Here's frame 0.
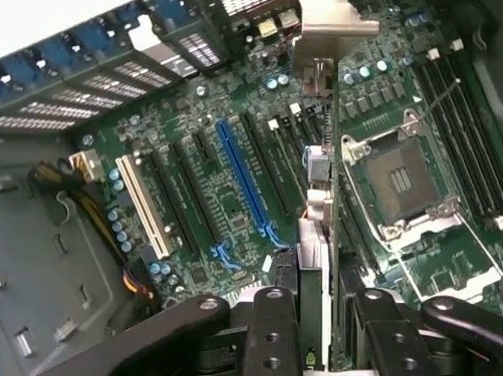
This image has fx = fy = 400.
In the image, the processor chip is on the right.
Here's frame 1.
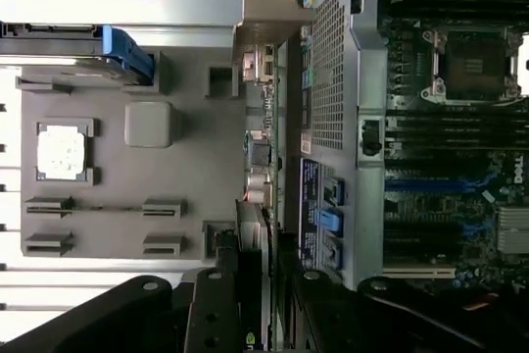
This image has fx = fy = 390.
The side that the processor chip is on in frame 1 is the left.
